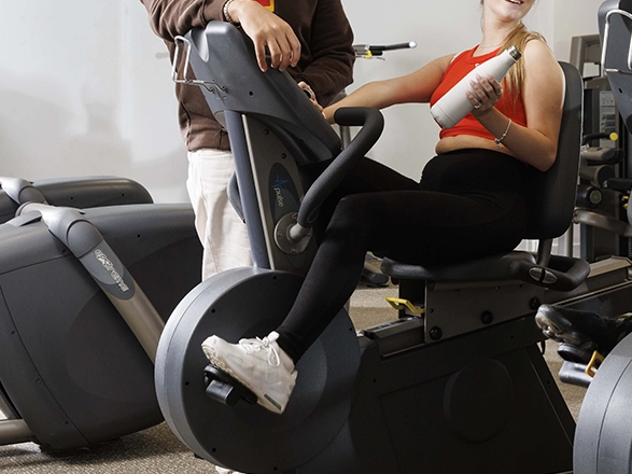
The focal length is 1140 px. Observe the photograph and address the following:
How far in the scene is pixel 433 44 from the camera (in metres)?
8.45

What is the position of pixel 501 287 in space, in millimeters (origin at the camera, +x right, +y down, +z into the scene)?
(409, 110, 2503)

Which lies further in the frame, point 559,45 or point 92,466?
point 559,45

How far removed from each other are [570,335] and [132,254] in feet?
4.55

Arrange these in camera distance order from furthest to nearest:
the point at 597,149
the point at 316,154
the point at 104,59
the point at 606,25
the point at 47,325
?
the point at 104,59 → the point at 597,149 → the point at 47,325 → the point at 316,154 → the point at 606,25

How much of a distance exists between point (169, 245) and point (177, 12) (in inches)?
34.8

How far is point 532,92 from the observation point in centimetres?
242

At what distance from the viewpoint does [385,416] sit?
7.94ft

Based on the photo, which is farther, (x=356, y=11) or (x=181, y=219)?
(x=356, y=11)

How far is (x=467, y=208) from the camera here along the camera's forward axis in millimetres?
2294

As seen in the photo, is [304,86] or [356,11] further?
[356,11]

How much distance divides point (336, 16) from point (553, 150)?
69cm

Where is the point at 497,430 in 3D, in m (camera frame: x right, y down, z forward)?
(0.41, 0.43, 2.55)

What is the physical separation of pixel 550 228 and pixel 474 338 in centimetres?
29

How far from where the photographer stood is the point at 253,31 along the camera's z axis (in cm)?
207

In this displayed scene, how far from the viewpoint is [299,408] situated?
225 cm

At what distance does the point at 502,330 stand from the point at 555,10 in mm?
5991

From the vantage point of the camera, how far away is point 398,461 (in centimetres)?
243

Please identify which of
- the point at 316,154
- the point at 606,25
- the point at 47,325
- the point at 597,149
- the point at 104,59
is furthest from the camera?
the point at 104,59

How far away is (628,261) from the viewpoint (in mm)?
2852

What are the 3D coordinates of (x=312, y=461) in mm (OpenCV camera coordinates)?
(-5, 451, 2329)

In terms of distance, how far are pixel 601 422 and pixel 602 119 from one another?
179 inches

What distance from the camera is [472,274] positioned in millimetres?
2406
